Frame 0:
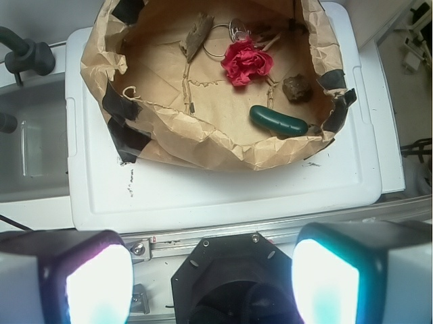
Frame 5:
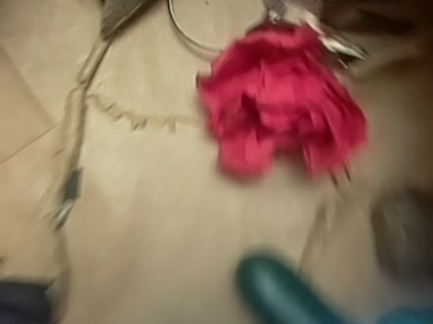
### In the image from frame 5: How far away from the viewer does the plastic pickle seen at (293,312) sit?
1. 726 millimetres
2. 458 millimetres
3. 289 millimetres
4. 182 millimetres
4

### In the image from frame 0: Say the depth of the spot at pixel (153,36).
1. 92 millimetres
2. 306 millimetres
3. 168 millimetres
2

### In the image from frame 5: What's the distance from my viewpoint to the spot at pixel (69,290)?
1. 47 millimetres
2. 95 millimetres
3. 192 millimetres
3

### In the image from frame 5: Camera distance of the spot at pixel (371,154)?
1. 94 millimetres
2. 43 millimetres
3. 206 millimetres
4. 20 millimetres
3

